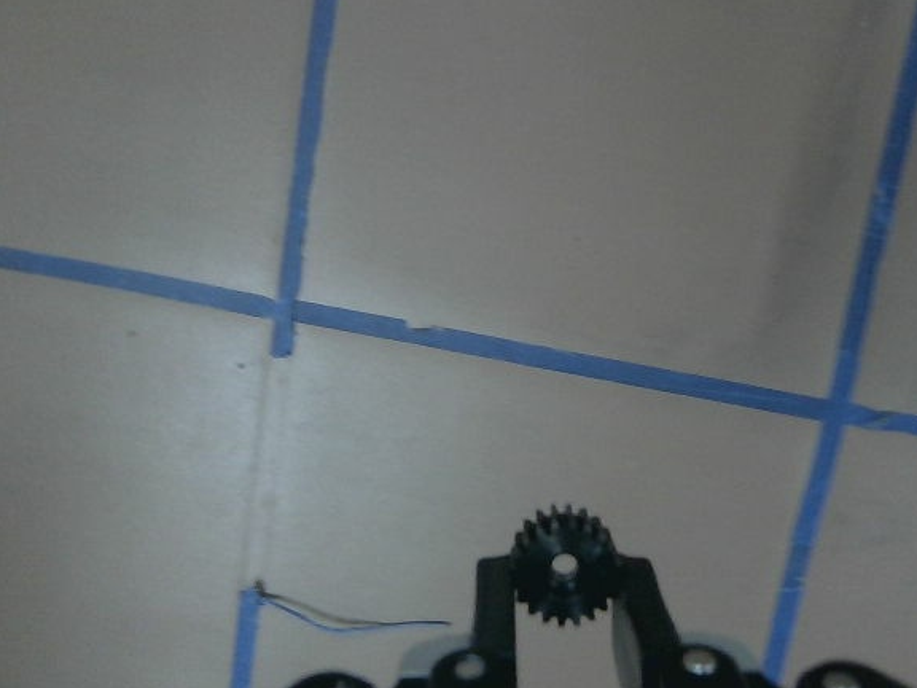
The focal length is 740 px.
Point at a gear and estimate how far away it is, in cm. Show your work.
Position in the image: (565, 561)
Edge pixels: (511, 570), (619, 560)
Size in the image = √((619 − 511)² + (570 − 560)²) = 108 px
True size ≈ 2.2 cm
Depth = focal length × true size ÷ size in the image = 740 × 2.2 ÷ 108 = 15.1 cm
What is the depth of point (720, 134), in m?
0.31
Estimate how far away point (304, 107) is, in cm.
31.9
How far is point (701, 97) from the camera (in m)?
0.31
